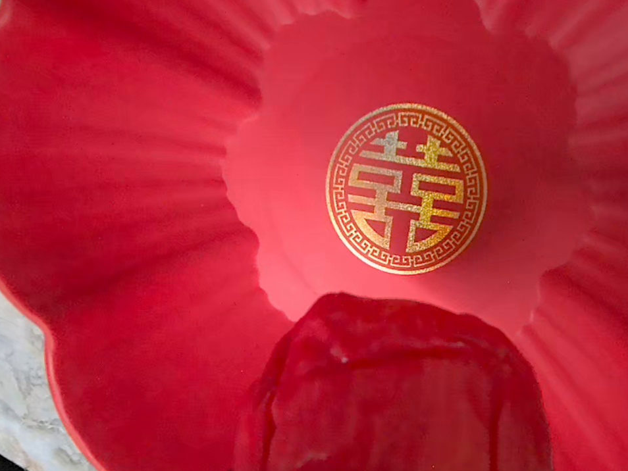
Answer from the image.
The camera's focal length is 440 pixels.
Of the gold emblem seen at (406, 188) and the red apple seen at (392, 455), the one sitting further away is the gold emblem.
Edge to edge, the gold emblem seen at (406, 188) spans 0.062 m.
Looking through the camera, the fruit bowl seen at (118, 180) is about 0.151 m away.
